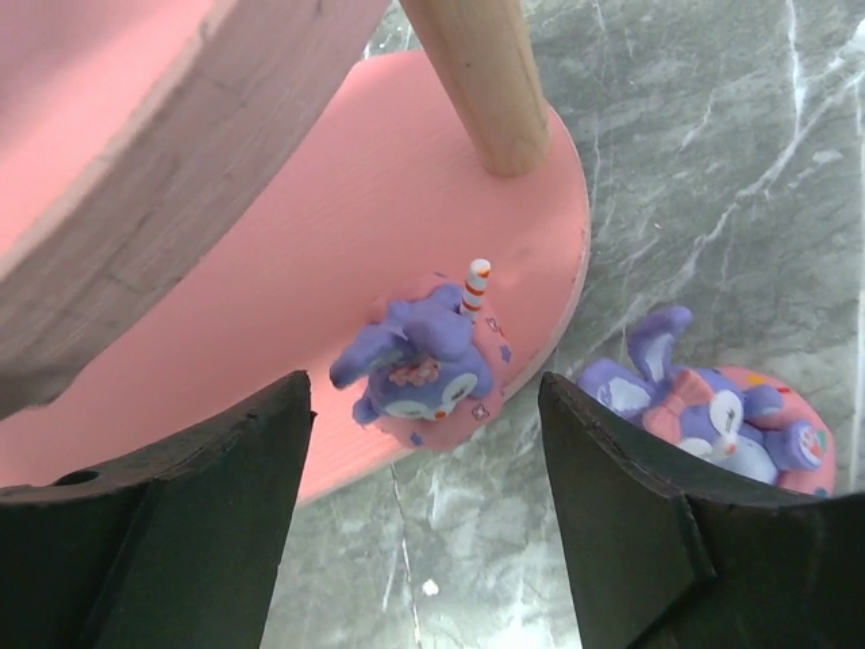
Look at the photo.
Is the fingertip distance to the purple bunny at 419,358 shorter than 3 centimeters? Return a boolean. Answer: True
